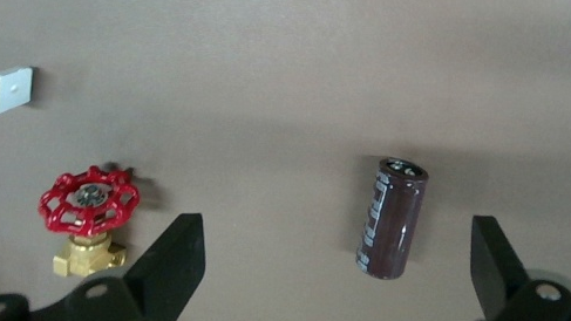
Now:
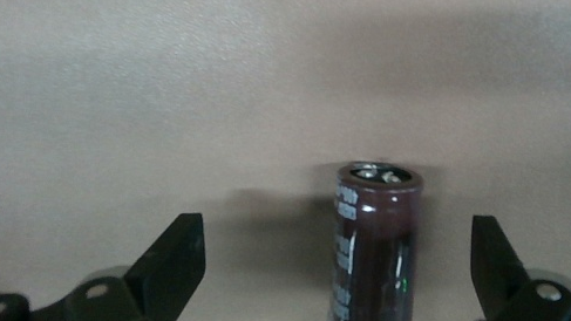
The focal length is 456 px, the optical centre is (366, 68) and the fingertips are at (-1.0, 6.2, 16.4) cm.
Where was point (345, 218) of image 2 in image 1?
[378, 189]
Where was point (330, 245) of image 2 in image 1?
[366, 203]
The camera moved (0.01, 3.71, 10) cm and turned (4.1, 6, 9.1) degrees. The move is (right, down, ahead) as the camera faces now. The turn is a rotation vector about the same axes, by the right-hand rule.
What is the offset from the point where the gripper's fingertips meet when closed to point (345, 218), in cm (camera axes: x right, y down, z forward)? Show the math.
Same point in image 1: (378, 189)
Lens distortion: small
Corrected for the turn = (378, 189) rotated by (-4.1, -6, -9.1) degrees = (352, 225)
Parallax in x = 352 - 345 = 7 px, too small to triangulate
Depth ≈ 14.5 cm
Right of the camera = (x - centre x) * depth / focal length = (345 - 366) * 14.5 / 456 = -0.7 cm
Down from the camera = (y - centre y) * depth / focal length = (218 - 68) * 14.5 / 456 = 4.8 cm
Offset = (right, down, depth) - fingertips = (-0.7, 4.8, 14.5) - (-1.0, 6.2, 16.4) = (0.3, -1.4, -1.9) cm
Between the fingers? maybe
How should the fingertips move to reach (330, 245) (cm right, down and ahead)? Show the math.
Same point in image 1: (366, 203)
Lens distortion: small, but the point shifts too little to triangulate reliably
Depth ≈ 17.1 cm
Right of the camera = (x - centre x) * depth / focal length = (330 - 366) * 17.1 / 456 = -1.4 cm
Down from the camera = (y - centre y) * depth / focal length = (245 - 68) * 17.1 / 456 = 6.6 cm
Offset = (right, down, depth) - fingertips = (-1.4, 6.6, 17.1) - (-1.0, 6.2, 16.4) = (-0.4, 0.4, 0.7) cm
Between the fingers? maybe
